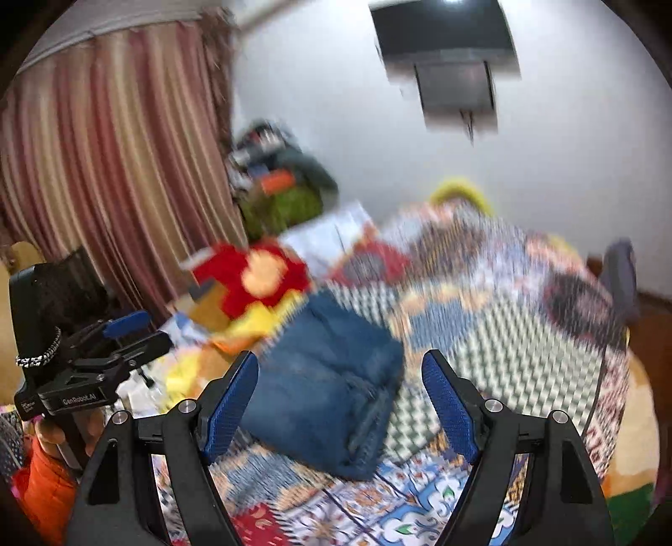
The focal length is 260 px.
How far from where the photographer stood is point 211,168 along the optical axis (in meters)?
1.562

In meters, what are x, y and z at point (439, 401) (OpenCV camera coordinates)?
(0.041, 0.048, 0.091)

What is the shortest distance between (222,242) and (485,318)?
1.793m

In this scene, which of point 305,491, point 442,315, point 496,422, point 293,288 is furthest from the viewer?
point 293,288

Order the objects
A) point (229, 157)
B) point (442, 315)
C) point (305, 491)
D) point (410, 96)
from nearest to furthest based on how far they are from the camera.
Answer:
point (305, 491) → point (442, 315) → point (410, 96) → point (229, 157)

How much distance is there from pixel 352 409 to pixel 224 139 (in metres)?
2.182

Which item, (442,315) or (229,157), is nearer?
(442,315)

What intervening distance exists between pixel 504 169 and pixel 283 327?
1.380m

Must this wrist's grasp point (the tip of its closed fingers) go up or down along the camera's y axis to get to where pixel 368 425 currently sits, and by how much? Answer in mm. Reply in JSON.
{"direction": "down", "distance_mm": 145}

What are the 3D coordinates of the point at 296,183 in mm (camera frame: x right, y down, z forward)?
(-284, -663, 1630)

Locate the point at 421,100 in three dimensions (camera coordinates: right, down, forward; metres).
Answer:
(0.441, -0.971, 1.072)

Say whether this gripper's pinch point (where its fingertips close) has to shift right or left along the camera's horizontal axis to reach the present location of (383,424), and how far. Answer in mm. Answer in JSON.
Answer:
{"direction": "right", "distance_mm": 57}

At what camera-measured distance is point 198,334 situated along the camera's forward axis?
79.6 centimetres

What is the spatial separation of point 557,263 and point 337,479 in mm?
692

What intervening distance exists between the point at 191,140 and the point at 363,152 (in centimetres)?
121.6

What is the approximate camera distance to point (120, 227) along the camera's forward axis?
1.204 meters

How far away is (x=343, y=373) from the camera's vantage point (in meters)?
0.319

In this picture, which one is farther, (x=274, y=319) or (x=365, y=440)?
(x=274, y=319)

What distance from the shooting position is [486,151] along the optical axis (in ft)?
3.605

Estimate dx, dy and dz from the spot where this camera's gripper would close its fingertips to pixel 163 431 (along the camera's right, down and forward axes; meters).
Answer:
(-0.055, 0.009, -0.074)

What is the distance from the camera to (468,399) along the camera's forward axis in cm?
7.5

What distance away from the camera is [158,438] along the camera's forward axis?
0.055 meters

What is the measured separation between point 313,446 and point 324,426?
3.1cm

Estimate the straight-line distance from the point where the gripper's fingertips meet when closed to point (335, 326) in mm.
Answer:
239

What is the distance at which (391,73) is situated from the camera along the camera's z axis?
1.097 metres

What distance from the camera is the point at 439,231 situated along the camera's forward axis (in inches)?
26.84

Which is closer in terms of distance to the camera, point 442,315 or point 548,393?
point 548,393
